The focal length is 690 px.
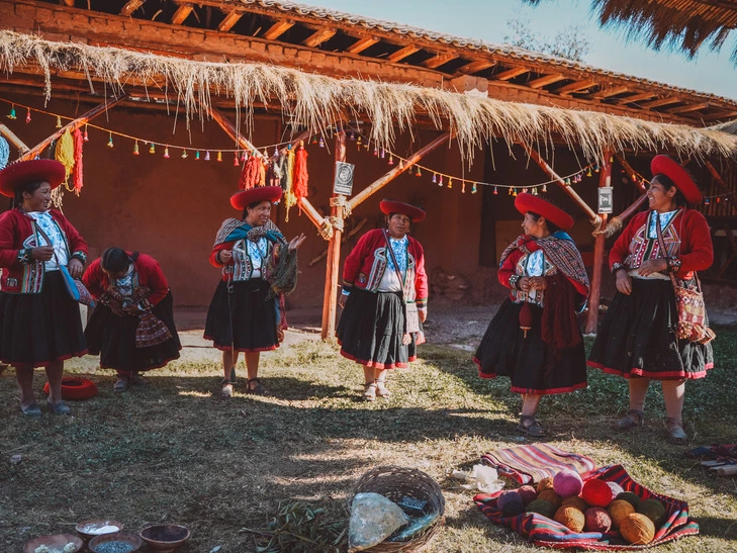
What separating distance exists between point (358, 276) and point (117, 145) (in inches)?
209

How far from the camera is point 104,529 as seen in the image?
302 cm

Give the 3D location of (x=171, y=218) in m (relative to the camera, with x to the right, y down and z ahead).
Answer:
(-2.81, -0.82, 9.76)

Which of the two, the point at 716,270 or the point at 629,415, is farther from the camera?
the point at 716,270

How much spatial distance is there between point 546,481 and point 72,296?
10.7ft

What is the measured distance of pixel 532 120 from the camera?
28.4 feet

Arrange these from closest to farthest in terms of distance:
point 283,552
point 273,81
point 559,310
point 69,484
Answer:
point 283,552
point 69,484
point 559,310
point 273,81

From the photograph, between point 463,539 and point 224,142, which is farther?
point 224,142

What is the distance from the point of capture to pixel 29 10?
327 inches

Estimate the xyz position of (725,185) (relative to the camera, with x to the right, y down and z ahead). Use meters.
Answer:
(6.11, -1.56, 11.89)

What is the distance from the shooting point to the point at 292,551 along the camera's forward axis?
9.56 feet

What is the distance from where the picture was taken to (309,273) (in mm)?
10775

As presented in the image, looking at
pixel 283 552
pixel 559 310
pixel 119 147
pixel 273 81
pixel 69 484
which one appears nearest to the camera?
pixel 283 552

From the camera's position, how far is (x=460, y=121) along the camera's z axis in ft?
26.7

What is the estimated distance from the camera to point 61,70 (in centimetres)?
664

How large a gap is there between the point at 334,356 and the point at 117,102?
3.57 meters

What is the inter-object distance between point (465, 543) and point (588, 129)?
23.7 feet

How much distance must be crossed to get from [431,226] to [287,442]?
770 centimetres

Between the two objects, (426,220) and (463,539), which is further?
(426,220)

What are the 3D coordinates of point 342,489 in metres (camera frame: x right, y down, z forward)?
(-0.14, 1.16, 3.74)

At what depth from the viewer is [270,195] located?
535cm

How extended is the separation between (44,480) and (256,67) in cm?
493

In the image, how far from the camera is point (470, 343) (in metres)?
8.90
